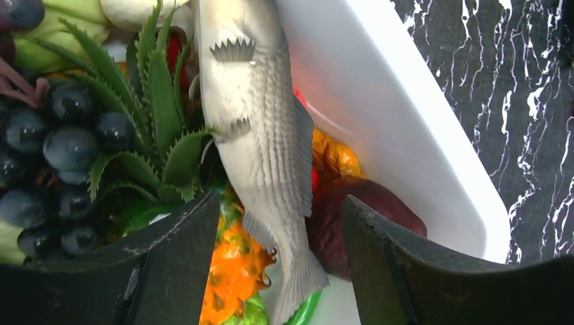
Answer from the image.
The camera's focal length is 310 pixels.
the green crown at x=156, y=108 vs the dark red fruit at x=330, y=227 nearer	the green crown
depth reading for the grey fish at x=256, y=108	15.0 cm
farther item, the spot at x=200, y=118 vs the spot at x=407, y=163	the spot at x=407, y=163
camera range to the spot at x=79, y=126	12.1 cm
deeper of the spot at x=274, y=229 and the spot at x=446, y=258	the spot at x=274, y=229
